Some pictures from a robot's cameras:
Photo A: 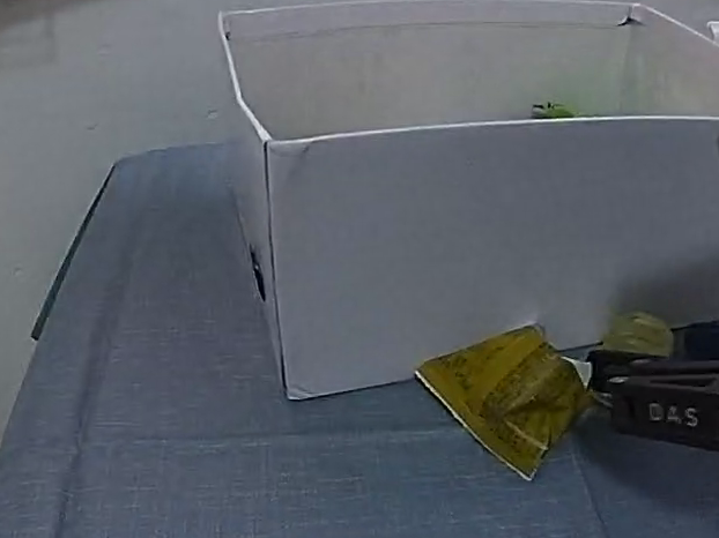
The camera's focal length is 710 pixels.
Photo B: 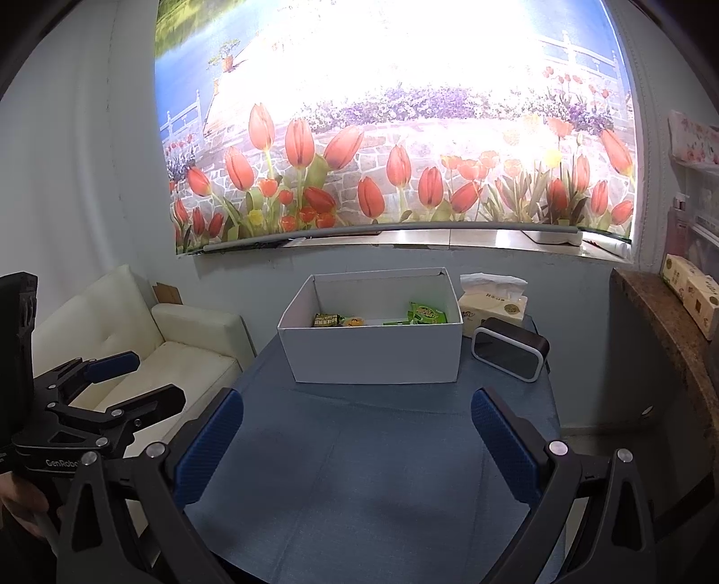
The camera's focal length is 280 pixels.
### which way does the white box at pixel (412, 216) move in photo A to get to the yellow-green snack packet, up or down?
down

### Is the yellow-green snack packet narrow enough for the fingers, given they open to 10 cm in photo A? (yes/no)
yes

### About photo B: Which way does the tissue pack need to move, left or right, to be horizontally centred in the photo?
left

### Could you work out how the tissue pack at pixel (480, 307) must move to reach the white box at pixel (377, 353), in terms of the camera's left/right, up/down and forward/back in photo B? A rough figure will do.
20 cm to the left, 7 cm down, 6 cm back

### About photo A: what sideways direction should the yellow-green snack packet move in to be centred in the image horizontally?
left

